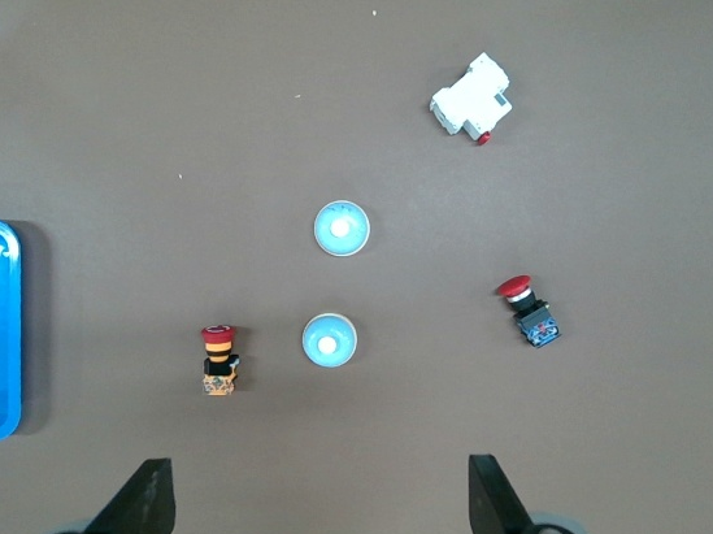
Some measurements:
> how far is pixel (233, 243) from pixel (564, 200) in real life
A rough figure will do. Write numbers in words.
thirty-nine centimetres
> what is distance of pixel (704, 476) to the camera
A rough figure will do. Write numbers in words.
fifty-nine centimetres
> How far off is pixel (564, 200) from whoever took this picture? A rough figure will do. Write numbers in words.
fifty-eight centimetres
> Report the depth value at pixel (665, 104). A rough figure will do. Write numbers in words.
fifty-seven centimetres
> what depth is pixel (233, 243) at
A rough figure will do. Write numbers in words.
sixty centimetres
